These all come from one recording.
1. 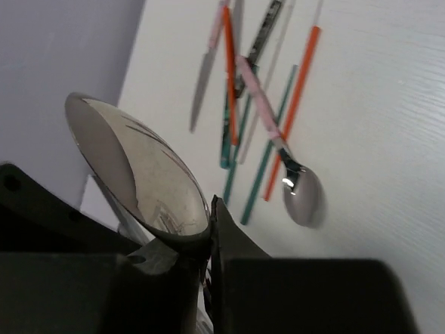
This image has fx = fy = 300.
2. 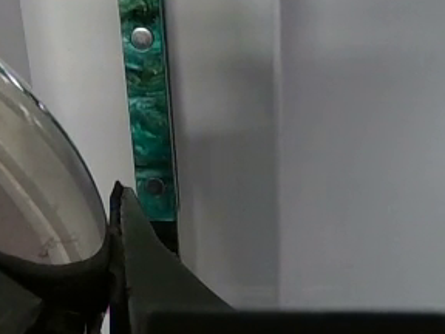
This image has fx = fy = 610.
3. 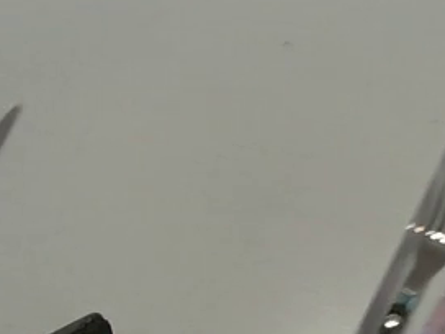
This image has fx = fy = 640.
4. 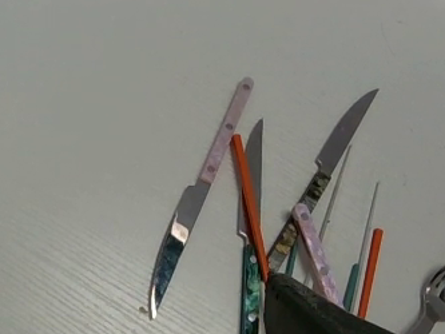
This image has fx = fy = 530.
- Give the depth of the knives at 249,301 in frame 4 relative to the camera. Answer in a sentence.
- The depth is 400 millimetres.
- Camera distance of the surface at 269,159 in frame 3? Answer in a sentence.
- It's 497 millimetres away.
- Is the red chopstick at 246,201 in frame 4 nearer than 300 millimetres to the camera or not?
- No.
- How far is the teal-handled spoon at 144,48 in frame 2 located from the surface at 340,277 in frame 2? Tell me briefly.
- approx 100 millimetres
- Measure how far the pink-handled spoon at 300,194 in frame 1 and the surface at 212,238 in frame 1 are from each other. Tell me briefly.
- ~198 millimetres
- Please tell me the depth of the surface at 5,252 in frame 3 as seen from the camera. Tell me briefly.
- 530 millimetres or so.
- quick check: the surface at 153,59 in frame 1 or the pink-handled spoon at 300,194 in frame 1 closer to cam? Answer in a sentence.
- That would be the pink-handled spoon at 300,194 in frame 1.
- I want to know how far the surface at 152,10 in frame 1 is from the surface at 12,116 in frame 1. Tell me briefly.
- Around 329 millimetres.
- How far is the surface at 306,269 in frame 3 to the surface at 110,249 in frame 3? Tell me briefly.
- Close to 156 millimetres.
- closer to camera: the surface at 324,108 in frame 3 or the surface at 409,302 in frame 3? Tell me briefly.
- Going with the surface at 409,302 in frame 3.
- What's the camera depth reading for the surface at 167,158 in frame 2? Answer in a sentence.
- That's 188 millimetres.
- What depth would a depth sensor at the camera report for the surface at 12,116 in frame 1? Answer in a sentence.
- I'd estimate 551 millimetres.
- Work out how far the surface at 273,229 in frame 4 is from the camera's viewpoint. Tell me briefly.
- 440 millimetres, roughly.
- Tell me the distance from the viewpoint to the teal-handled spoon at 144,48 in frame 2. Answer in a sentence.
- The depth is 176 millimetres.
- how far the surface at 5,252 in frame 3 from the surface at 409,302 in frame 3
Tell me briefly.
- About 322 millimetres.
